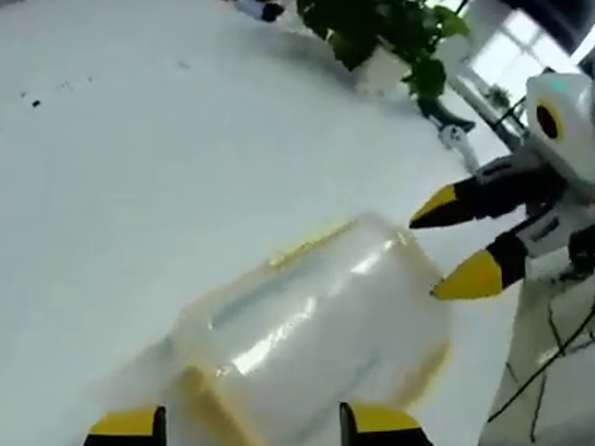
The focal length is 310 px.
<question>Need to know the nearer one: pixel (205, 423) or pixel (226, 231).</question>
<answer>Pixel (205, 423)</answer>
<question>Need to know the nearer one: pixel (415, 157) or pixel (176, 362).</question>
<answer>Pixel (176, 362)</answer>
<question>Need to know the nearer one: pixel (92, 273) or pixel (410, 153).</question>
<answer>Pixel (92, 273)</answer>
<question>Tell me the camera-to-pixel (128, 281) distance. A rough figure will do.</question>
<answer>0.18 meters</answer>
